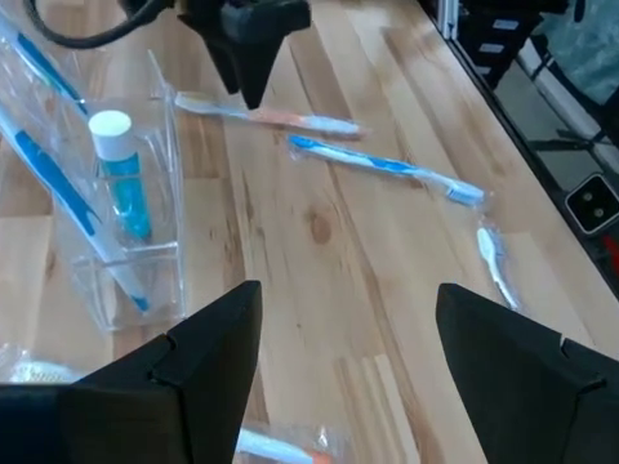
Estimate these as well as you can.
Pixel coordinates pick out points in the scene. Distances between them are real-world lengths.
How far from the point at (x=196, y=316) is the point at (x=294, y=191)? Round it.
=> About 0.28 meters, straight-line.
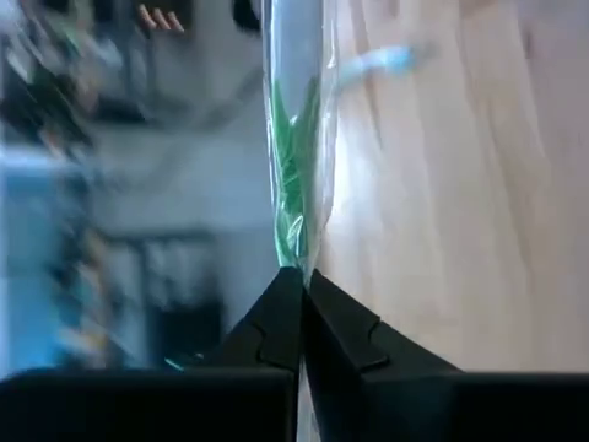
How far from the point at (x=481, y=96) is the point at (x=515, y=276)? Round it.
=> About 0.13 meters, straight-line.
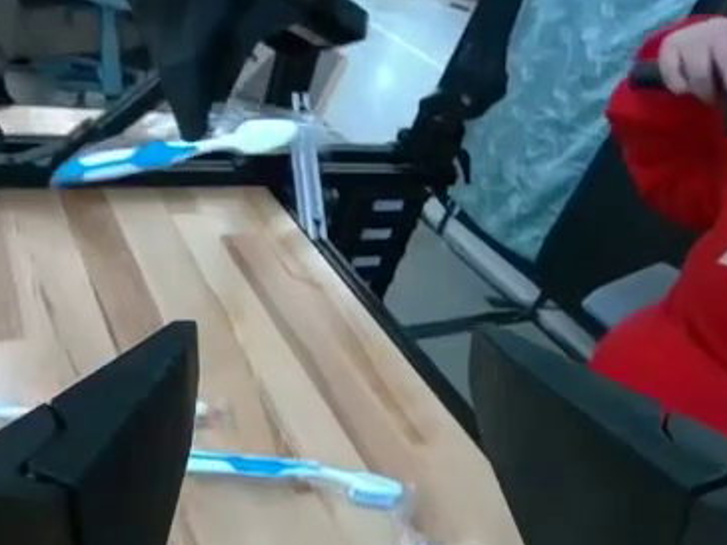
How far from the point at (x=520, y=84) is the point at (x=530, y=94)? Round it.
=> About 0.07 meters, straight-line.
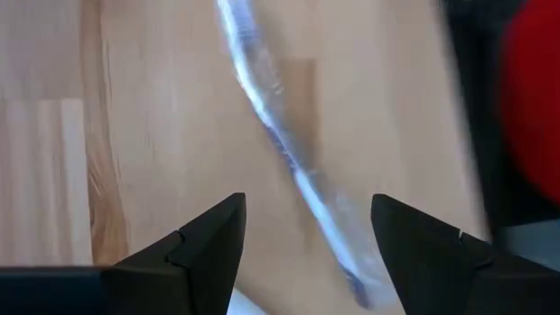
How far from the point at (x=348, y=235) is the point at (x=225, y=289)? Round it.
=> About 0.11 meters, straight-line.
